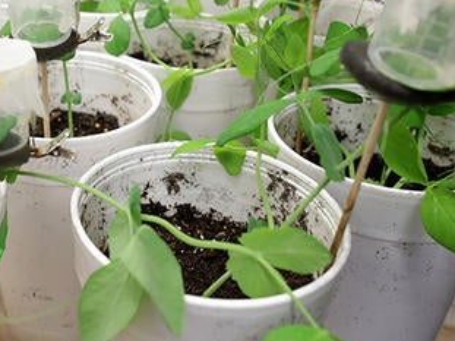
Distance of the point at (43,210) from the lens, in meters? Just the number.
0.404
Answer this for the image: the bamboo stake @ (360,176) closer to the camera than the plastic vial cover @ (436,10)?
No.
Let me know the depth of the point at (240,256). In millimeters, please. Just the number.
314
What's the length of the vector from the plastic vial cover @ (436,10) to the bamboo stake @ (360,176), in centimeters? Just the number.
7.4
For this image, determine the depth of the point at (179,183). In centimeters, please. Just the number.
40.1
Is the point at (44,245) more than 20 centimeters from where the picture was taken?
Yes.
